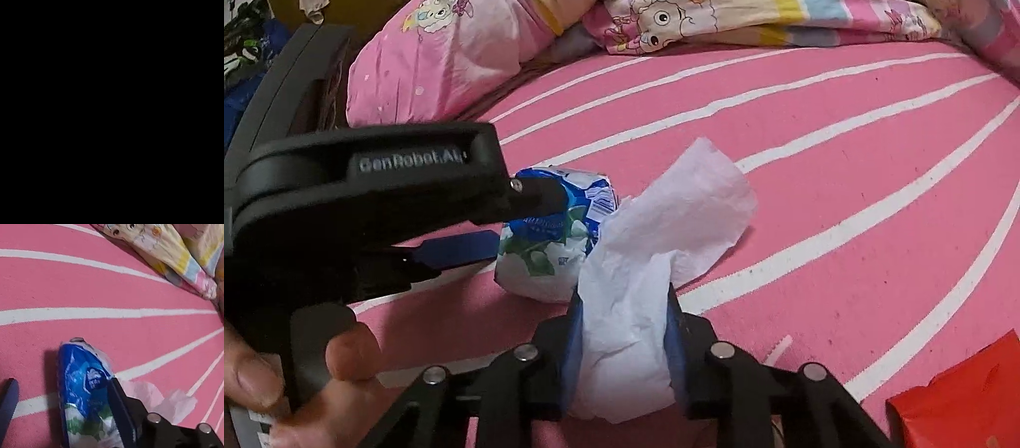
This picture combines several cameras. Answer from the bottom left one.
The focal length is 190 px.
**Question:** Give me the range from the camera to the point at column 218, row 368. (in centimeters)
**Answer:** 42.8 cm.

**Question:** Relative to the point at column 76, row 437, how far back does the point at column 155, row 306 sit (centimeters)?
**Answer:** Estimated 17.6 cm.

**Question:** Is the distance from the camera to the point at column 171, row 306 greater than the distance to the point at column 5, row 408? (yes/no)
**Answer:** Yes.

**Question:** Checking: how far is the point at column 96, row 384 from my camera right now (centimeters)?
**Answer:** Maybe 11.9 cm.

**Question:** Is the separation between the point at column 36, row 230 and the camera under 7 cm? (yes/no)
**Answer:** No.

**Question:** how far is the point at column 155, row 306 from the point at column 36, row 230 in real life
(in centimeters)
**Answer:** They're about 19.3 cm apart.

